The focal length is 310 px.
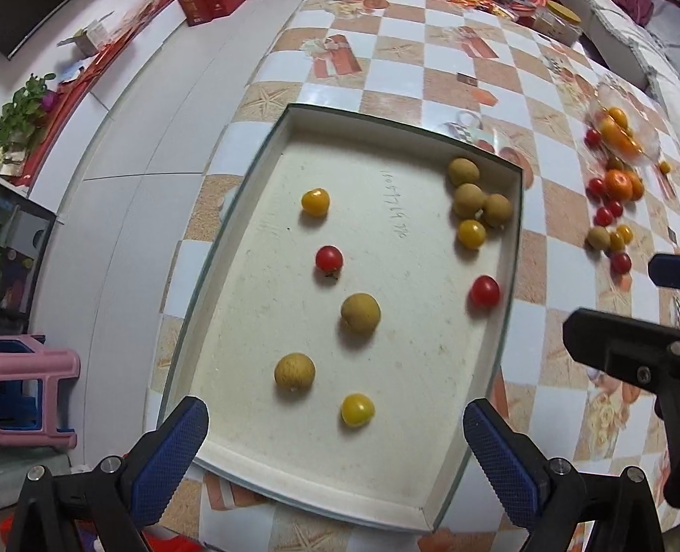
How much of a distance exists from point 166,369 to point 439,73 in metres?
0.417

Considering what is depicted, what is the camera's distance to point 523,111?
276mm

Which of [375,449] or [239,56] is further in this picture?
[239,56]

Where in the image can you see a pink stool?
(24, 384)

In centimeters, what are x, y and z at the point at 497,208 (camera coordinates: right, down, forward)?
(12.4, -5.6, 21.8)

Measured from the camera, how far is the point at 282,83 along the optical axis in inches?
11.34

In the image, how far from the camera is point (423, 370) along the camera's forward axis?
207mm

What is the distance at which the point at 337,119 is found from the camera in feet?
0.795

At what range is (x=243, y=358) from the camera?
0.214 metres

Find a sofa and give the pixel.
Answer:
[672,54]

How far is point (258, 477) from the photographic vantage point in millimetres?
175

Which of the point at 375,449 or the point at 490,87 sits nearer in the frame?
the point at 375,449

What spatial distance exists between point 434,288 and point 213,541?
0.285 meters

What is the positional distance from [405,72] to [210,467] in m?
0.421

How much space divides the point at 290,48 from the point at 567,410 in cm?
48.7

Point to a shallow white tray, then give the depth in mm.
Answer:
[513,250], 205 mm

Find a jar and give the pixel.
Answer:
(558, 22)

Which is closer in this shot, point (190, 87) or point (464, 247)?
point (464, 247)

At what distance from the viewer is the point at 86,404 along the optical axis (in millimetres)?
749

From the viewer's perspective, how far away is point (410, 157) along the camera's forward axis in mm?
253

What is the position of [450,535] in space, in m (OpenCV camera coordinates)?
(0.092, 0.205, 0.171)
